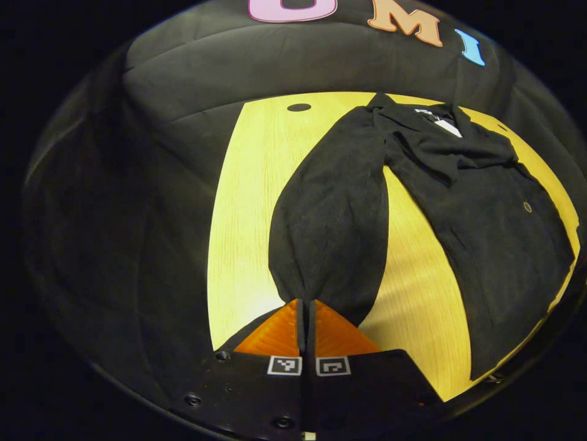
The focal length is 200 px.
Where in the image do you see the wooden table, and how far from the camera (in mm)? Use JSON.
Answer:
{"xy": [242, 214], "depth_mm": 216}

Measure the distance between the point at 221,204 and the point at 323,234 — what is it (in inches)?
5.30

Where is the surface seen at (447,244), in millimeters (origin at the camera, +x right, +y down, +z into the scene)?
(159, 28, 153)

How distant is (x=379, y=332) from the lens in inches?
4.93

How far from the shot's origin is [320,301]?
5.77 inches

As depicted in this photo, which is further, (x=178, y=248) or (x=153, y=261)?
(x=178, y=248)

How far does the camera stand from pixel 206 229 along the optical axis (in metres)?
0.80

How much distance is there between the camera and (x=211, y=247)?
197 mm

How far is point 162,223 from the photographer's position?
0.59m

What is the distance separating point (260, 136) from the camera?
312mm

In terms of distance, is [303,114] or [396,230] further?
[303,114]

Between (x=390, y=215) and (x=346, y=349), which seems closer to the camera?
(x=346, y=349)

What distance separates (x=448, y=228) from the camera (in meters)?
0.16

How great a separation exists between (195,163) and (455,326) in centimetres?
82.7

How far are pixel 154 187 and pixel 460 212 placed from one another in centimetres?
79.7

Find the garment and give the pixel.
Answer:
[486, 226]

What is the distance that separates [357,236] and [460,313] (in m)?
0.14

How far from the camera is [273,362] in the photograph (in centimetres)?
6.1

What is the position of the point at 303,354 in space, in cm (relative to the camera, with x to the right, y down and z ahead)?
(0.3, 7.5, 7.4)
